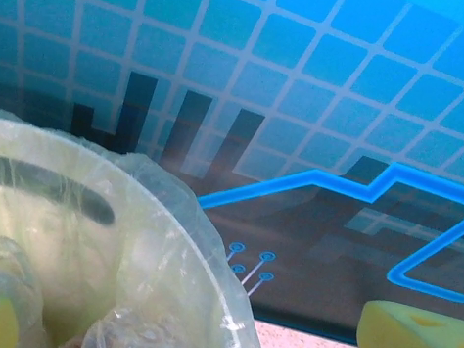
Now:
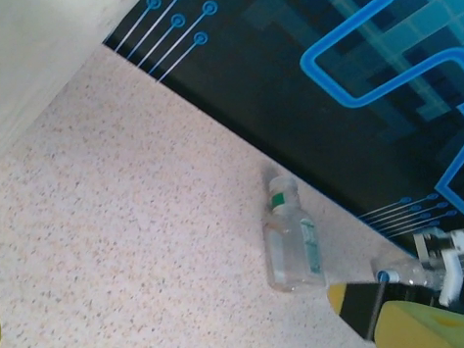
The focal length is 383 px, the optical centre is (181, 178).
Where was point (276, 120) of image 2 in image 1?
hidden
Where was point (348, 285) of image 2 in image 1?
out of view
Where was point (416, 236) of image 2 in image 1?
moved
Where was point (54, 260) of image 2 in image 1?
out of view
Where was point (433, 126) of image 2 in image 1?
out of view
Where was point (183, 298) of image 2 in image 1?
out of view
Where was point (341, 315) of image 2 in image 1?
out of view
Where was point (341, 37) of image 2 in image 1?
[429, 255]
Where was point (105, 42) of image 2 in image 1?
hidden
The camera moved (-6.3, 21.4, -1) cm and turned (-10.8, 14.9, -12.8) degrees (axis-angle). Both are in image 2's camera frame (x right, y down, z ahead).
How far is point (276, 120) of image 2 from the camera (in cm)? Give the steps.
In image 1: hidden, so can't triangulate
Depth ≈ 58.6 cm
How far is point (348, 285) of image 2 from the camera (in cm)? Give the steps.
In image 1: out of view, so can't triangulate
Depth ≈ 39.0 cm
